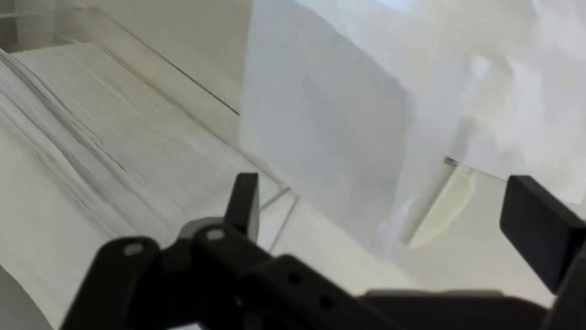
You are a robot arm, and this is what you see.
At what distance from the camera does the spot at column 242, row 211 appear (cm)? 13.0 cm
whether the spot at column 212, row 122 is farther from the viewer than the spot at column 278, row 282 Yep
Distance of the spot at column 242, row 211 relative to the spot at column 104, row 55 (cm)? 33.9 cm
